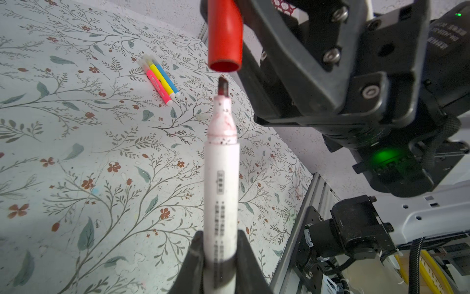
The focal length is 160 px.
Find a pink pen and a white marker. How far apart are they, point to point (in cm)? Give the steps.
Pink pen: pixel (142, 63), depth ≈ 39.4 cm
White marker: pixel (221, 146), depth ≈ 6.4 cm
Offset across the image ≈ 26.1 cm
Depth offset = 39.4 − 6.4 = 33.0 cm
Distance = √(offset across the image² + depth offset²) = √(26.1² + 33.0²) = 42.1 cm
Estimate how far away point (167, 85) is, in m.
0.394
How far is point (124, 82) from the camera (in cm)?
34.0
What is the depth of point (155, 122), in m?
0.327
